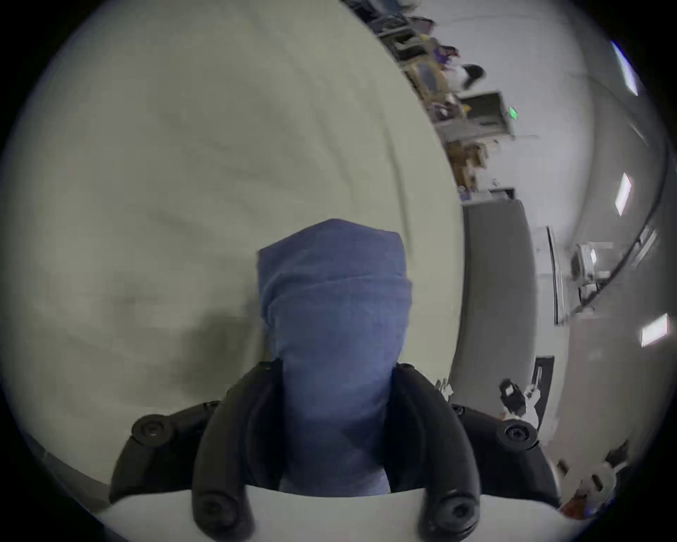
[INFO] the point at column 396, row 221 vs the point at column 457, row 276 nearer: point at column 396, row 221
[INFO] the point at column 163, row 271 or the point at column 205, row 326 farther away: point at column 205, row 326
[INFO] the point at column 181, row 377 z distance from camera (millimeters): 117
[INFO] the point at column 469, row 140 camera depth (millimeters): 4372
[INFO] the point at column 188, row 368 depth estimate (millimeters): 123
